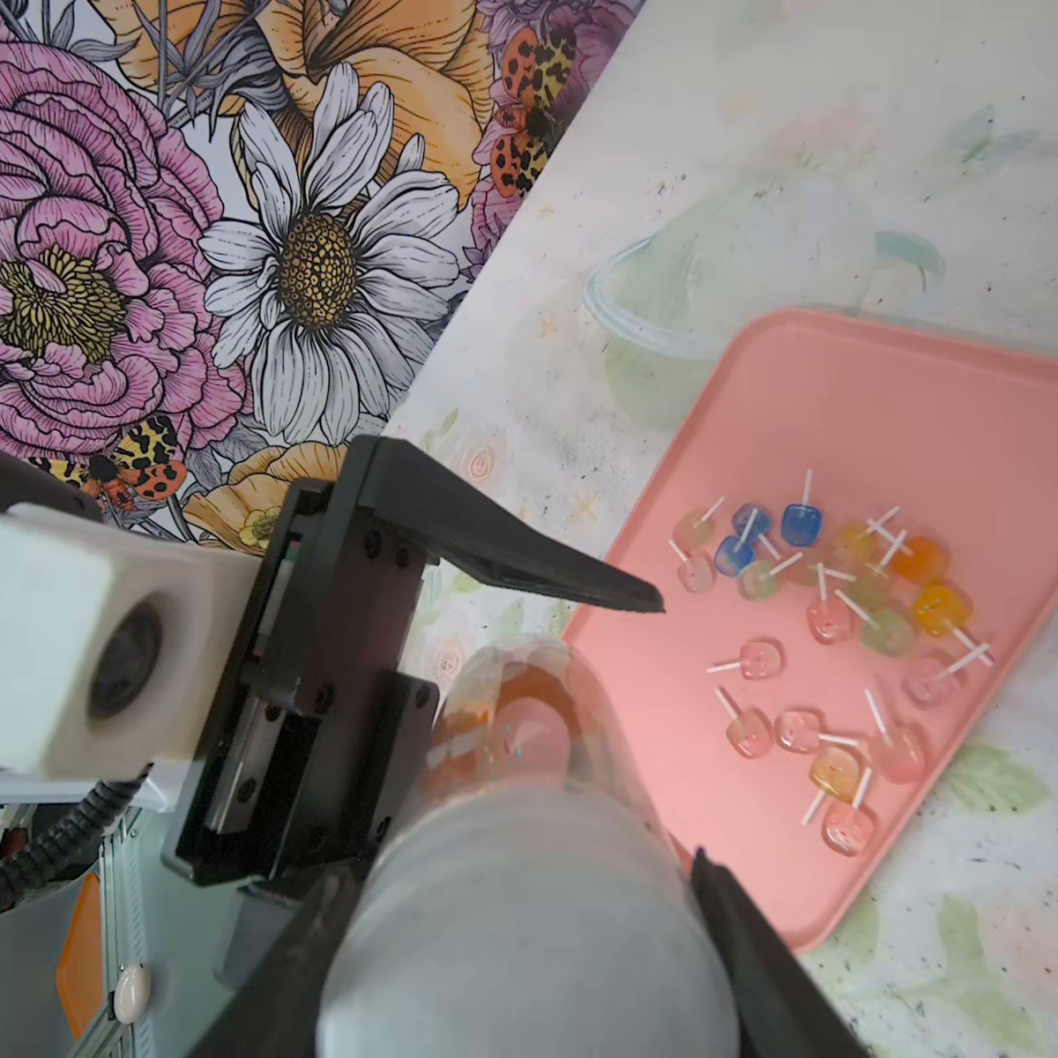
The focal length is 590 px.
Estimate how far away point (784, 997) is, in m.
0.064
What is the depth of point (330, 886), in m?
0.083
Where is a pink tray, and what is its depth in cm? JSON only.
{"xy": [889, 412], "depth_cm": 34.3}
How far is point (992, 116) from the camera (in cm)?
35.6
